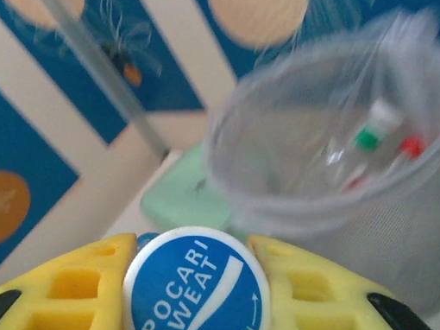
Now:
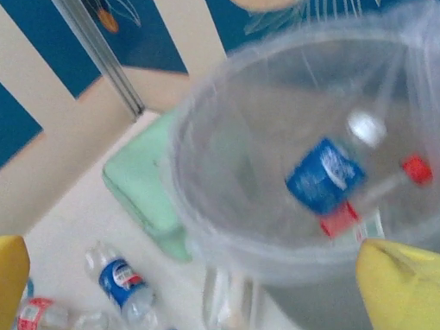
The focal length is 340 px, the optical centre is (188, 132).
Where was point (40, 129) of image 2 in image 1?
[80, 174]
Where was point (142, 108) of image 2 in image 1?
[166, 149]
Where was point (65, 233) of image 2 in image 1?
hidden
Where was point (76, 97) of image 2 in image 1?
[108, 145]
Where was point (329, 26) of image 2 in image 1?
[321, 46]
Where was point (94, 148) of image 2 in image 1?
[127, 191]
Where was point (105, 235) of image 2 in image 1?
hidden
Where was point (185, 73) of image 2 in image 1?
[203, 111]
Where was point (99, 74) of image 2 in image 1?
[127, 123]
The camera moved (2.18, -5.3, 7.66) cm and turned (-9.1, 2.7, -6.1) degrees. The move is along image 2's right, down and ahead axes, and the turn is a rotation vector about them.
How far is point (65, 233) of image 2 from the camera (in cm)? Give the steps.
Same point in image 1: hidden, so can't triangulate
Depth by eye ≈ 71.9 cm
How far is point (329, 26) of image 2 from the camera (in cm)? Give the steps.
Same point in image 1: (321, 46)
Lens distortion: small
Without the rotation = (321, 46) rotated by (9.1, -2.7, 6.1) degrees = (321, 3)
Shift in y = 3 − 26 = -23 px
Pixels from centre = 3 − 132 = -129 px
Depth = (focal length × move down − pixels from centre × move ahead) / shift = (340 × (-5.3) − (-129) × 7.66) / (-23) = (-1802 − (-988.14)) / (-23) = -813.86 / (-23) = 35.4 cm
